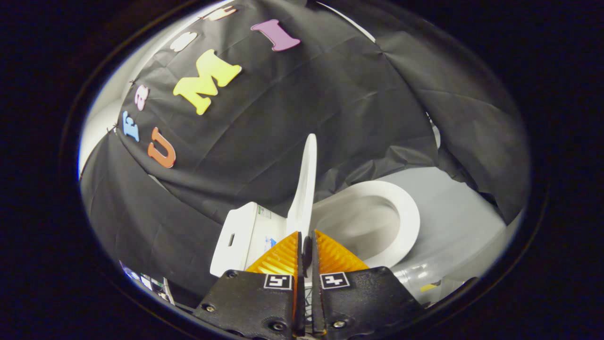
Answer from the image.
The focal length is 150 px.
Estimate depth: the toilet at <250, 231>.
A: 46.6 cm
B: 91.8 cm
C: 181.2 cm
A: 46.6 cm
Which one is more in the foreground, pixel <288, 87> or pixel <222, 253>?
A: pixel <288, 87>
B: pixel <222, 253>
B: pixel <222, 253>
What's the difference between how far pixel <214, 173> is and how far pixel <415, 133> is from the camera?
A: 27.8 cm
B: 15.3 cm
A: 27.8 cm
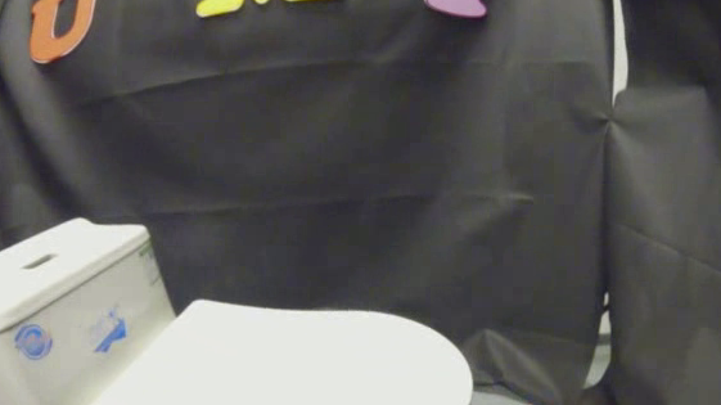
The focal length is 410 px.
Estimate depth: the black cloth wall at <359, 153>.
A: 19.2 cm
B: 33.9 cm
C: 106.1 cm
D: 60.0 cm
C: 106.1 cm
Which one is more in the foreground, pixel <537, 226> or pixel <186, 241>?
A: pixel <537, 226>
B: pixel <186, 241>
A: pixel <537, 226>
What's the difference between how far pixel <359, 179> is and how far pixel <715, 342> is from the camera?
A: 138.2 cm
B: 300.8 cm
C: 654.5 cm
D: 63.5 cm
D: 63.5 cm
